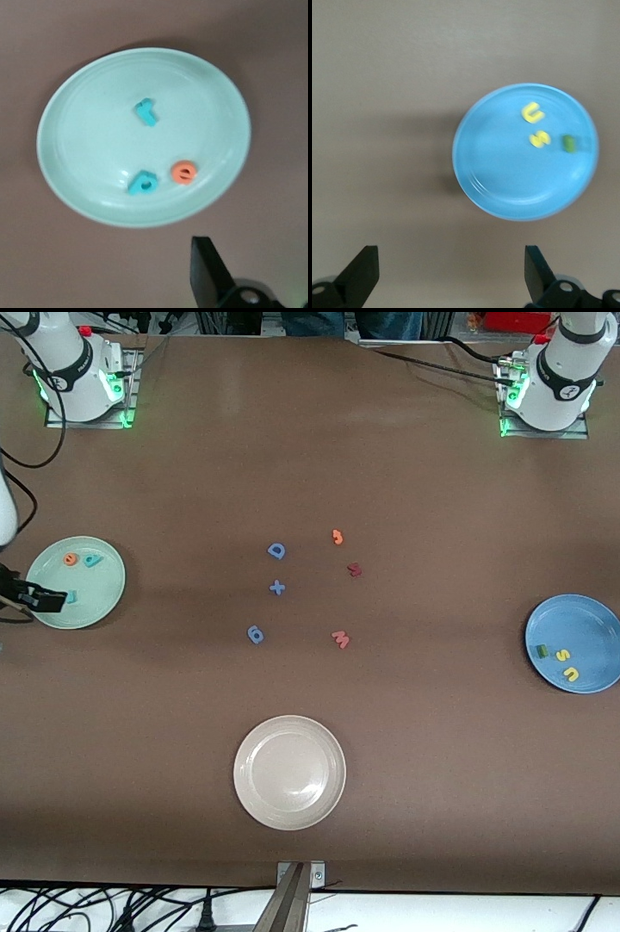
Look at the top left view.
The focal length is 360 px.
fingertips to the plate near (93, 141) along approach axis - 19.4 cm
